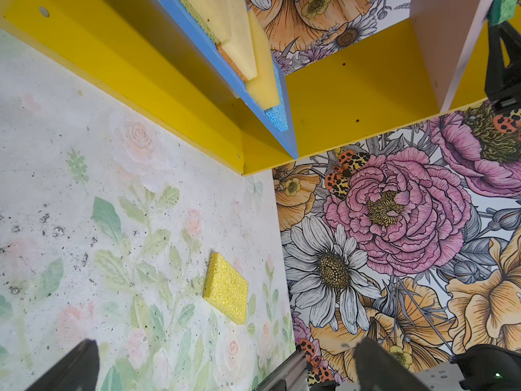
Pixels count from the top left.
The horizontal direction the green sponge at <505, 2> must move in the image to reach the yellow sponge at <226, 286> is left.
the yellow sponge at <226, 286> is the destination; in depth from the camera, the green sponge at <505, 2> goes farther
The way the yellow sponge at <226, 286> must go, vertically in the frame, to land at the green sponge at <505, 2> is up.
